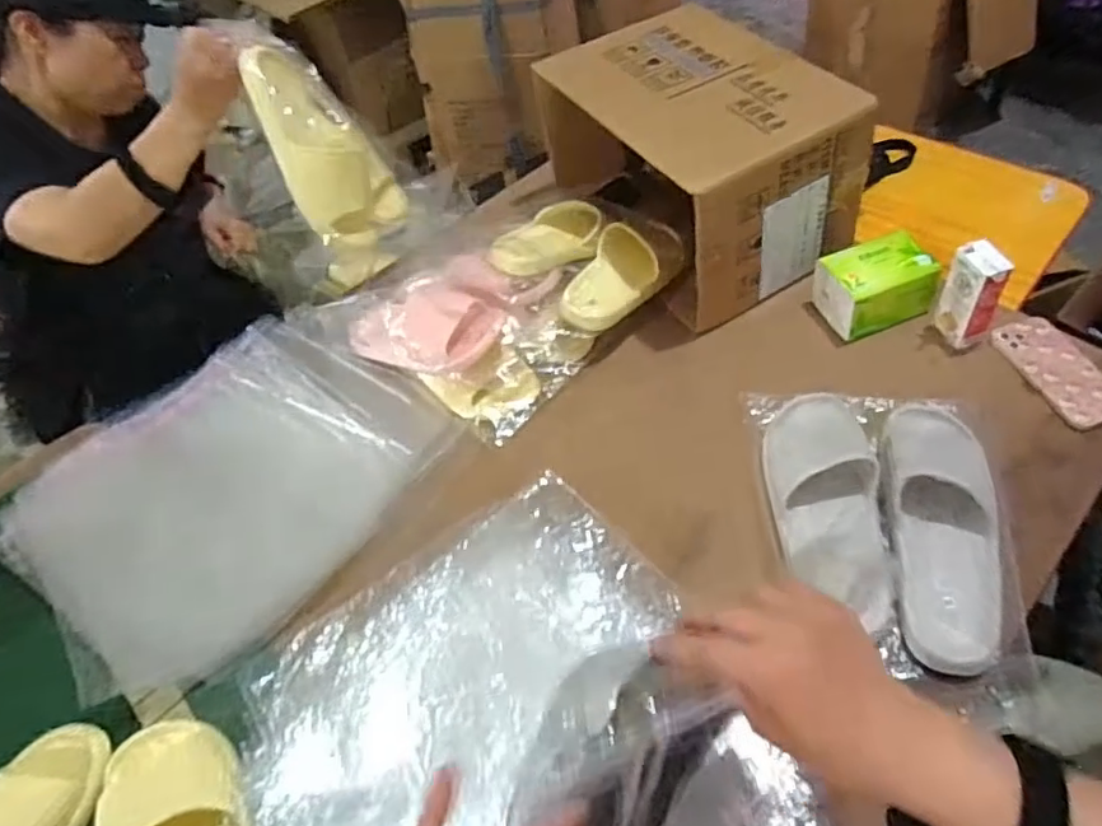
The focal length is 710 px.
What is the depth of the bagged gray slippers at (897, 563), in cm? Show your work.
Edges: (900, 401), (964, 712)
Actual size ~ 33.3 cm
Size in pixels = sqrt((964 - 900)**2 + (712 - 401)**2) = 318 px
Distance from the camera = focal length * actual size / size in pixels = 710 * 33.3 / 318 = 74.3 cm
